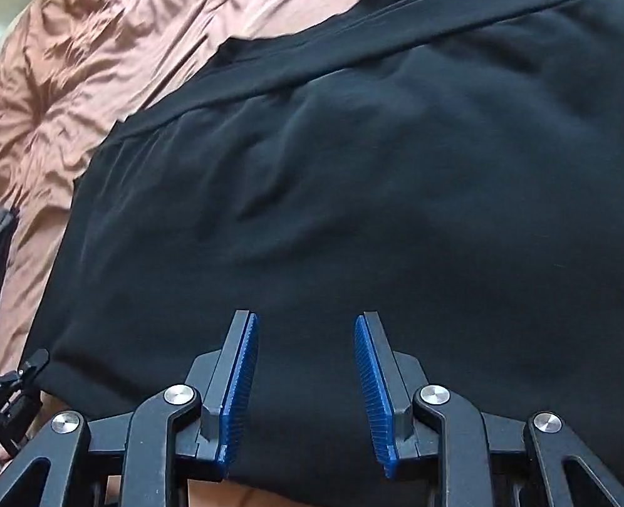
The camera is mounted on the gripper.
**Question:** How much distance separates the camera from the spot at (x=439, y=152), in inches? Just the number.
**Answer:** 8.4

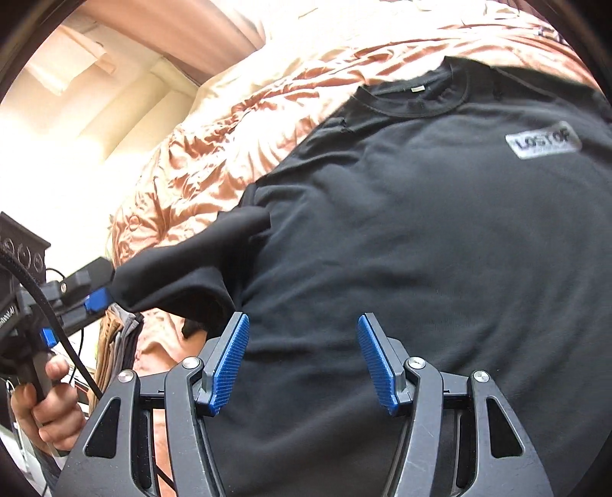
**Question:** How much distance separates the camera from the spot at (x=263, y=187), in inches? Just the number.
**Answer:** 15.9

